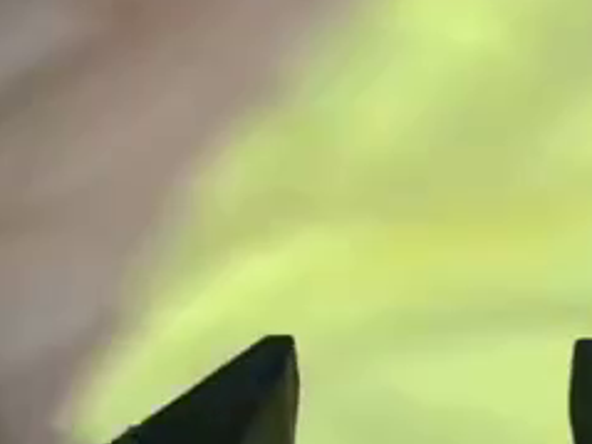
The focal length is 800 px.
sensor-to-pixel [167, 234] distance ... 25.9 cm
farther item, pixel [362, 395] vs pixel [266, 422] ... Pixel [362, 395]
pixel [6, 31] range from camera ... 27.9 cm
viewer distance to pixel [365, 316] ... 24.7 cm
